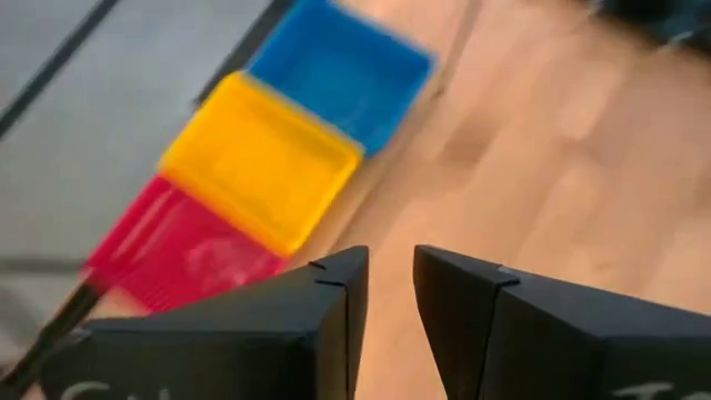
To line the gripper up with the blue basket @ x=337, y=62, it should move 37 millimeters left and 66 millimeters up.
The lateral offset of the yellow basket @ x=258, y=159 from the gripper fingertips is 121 millimeters left.
Looking down the gripper's axis, the fingertips are behind the yellow basket @ x=258, y=159 by 291 millimeters.
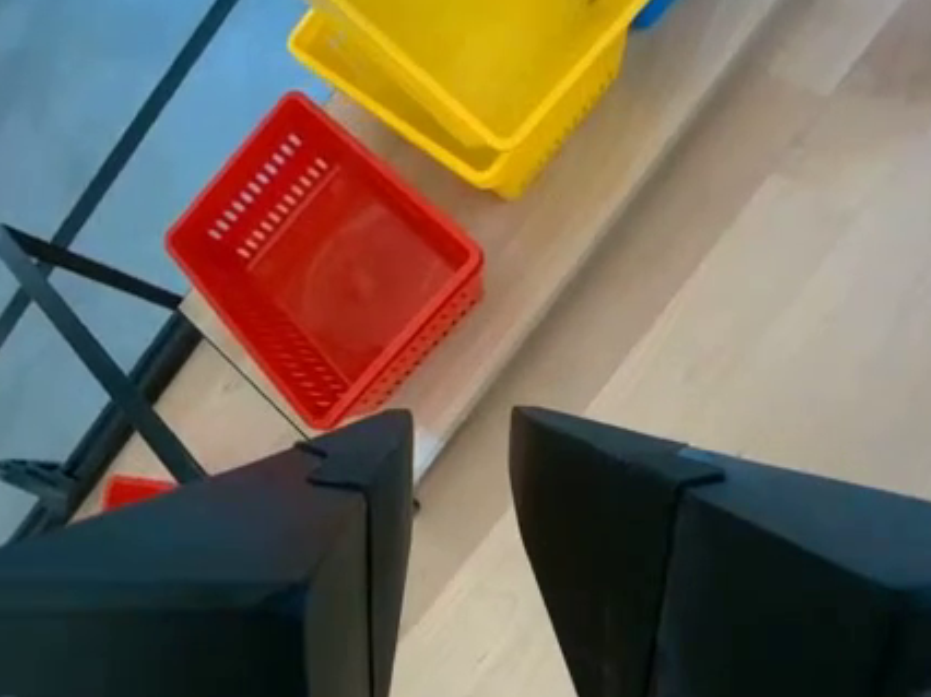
To line the gripper up with the yellow basket @ x=486, y=9, it should move 42 millimeters right and 86 millimeters up.
The lateral offset of the red basket @ x=331, y=267 from the gripper fingertips is 45 millimeters left.
Looking down the gripper's axis, the fingertips are behind the red basket @ x=331, y=267 by 310 millimeters.
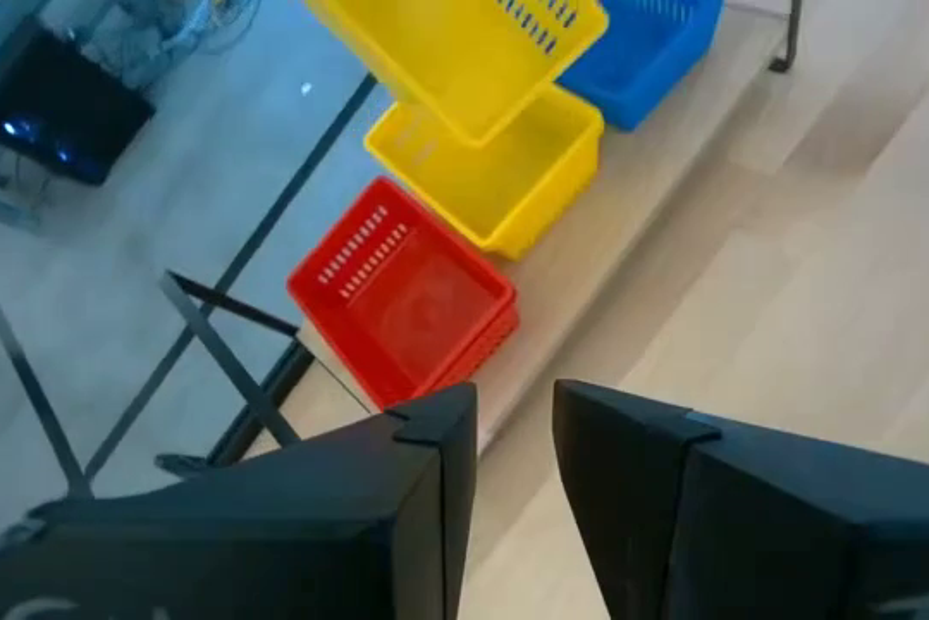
To line the gripper up with the blue basket @ x=642, y=83, it should move 112 millimeters right and 74 millimeters up.
The lateral offset of the red basket @ x=405, y=298 from the gripper fingertips is 53 millimeters left.
Looking down the gripper's axis, the fingertips are behind the red basket @ x=405, y=298 by 328 millimeters.
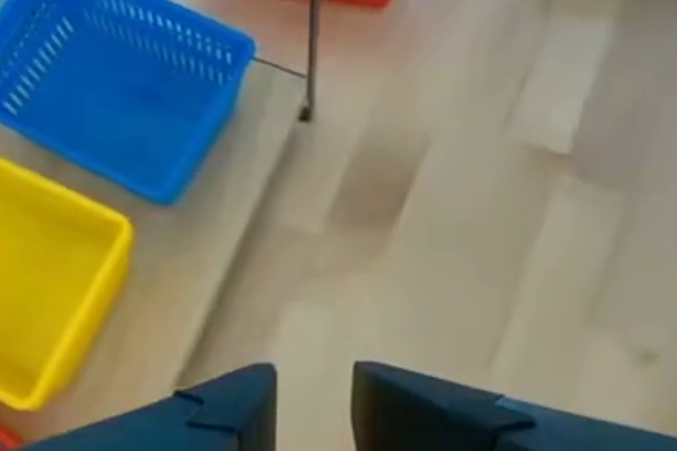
To line the gripper up with the blue basket @ x=107, y=71, it should move 113 millimeters left and 55 millimeters up.
Looking down the gripper's axis, the fingertips are behind the blue basket @ x=107, y=71 by 356 millimeters.
